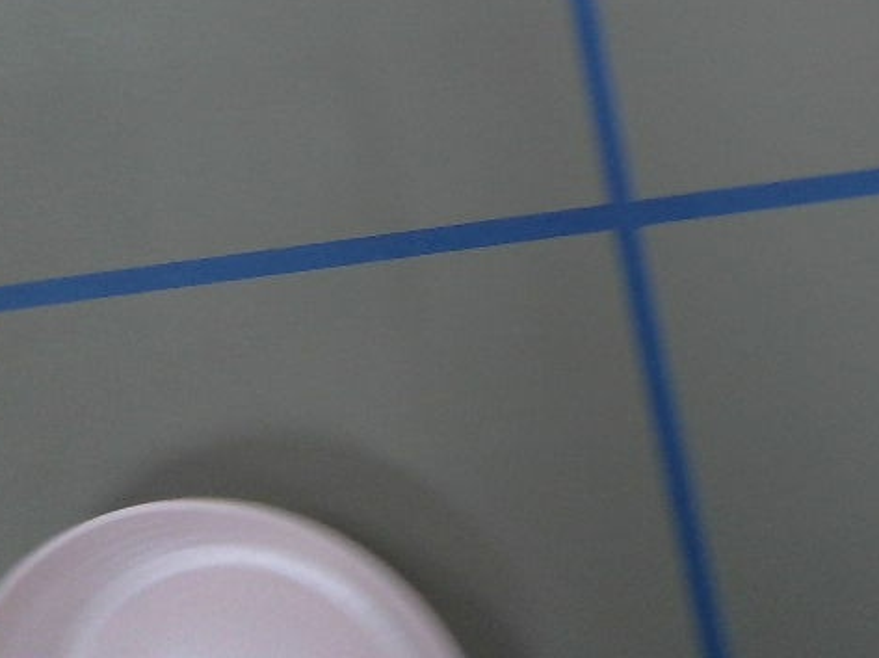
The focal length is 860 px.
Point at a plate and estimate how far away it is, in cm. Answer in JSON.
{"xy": [170, 579], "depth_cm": 33.9}
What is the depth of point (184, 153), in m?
0.37
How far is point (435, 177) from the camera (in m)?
0.36
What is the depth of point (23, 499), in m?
0.37
